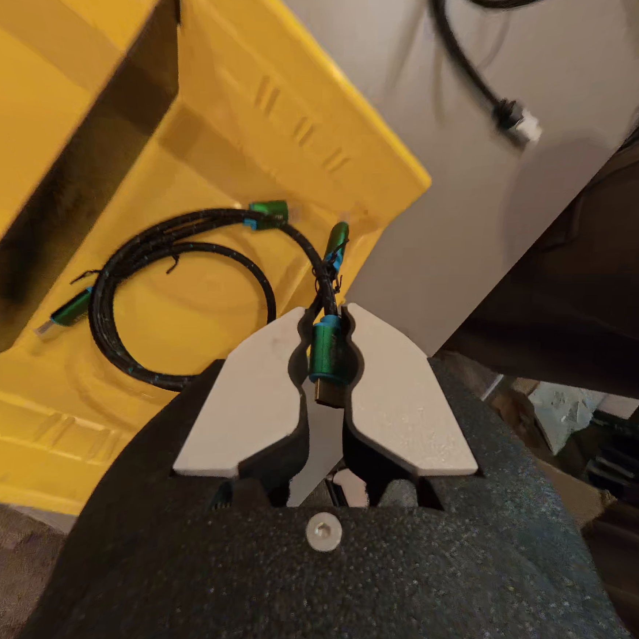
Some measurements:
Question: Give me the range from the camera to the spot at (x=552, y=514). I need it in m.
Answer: 0.053 metres

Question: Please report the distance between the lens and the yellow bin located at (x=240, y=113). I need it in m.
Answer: 0.180 metres

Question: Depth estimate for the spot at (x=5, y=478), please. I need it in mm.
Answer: 113 millimetres

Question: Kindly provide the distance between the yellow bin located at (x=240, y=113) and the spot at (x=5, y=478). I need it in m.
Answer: 0.207 metres

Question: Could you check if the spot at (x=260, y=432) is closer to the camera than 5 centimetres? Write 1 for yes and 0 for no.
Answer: 0

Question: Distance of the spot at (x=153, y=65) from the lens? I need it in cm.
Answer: 14.7 centimetres

